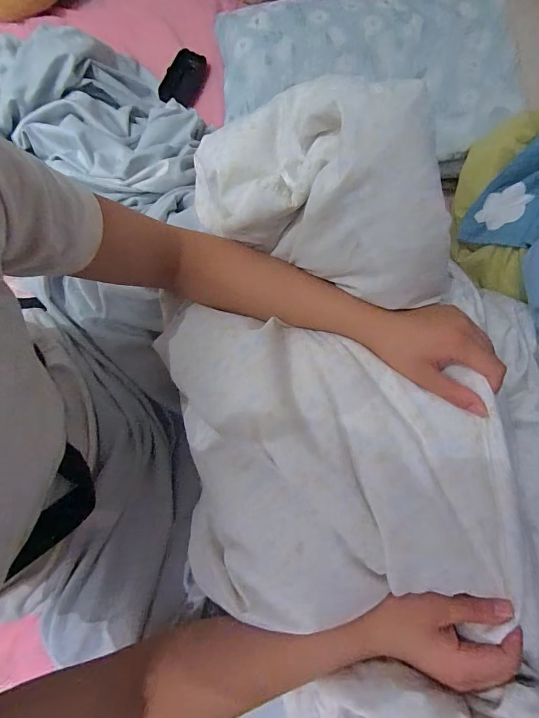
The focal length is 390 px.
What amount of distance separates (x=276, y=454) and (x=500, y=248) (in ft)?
1.251

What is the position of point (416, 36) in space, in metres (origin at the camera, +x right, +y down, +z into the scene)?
(0.215, -0.473, 0.524)

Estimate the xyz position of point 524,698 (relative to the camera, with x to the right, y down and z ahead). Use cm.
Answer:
(20.3, 26.6, 33.8)

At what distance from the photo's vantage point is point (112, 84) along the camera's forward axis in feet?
1.897

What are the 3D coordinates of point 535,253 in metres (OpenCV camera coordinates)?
(0.289, -0.117, 0.412)

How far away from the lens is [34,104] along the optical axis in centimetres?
50.9

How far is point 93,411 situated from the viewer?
1.388 ft

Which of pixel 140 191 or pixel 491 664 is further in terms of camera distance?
pixel 140 191

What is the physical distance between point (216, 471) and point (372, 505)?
14.1 cm

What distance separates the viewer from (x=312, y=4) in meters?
0.559

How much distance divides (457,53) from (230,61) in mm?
331

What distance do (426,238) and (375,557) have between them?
25.9 centimetres

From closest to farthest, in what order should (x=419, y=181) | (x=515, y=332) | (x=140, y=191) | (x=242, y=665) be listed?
(x=419, y=181)
(x=242, y=665)
(x=515, y=332)
(x=140, y=191)

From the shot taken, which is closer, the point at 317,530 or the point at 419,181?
the point at 419,181

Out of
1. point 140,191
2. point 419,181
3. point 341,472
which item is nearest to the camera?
point 419,181

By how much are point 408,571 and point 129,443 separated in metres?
0.288

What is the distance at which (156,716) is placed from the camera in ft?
1.103

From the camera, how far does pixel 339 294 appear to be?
0.368 metres

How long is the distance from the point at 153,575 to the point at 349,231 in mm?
404

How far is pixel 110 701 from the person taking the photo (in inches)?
12.78

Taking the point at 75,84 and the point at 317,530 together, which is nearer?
the point at 317,530

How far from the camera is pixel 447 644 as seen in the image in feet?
1.113

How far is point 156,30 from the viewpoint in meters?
0.697
